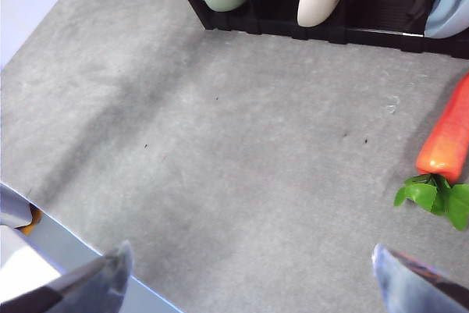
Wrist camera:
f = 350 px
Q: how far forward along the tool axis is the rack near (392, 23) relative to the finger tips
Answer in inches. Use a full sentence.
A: The forward distance from the fingertips along the gripper's axis to the rack near (392, 23) is 13.9 inches.
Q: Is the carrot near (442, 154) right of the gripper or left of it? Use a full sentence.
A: The side of the gripper that the carrot near (442, 154) is on is the right.
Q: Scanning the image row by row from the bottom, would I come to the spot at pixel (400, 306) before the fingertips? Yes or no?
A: Yes.
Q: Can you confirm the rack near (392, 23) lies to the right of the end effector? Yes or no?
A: Yes.
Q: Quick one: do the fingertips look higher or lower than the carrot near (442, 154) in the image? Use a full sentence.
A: The fingertips are lower in the image.
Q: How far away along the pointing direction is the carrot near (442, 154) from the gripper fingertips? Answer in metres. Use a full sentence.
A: For the fingertips to be even with the carrot near (442, 154), the arm must advance 0.192 metres.
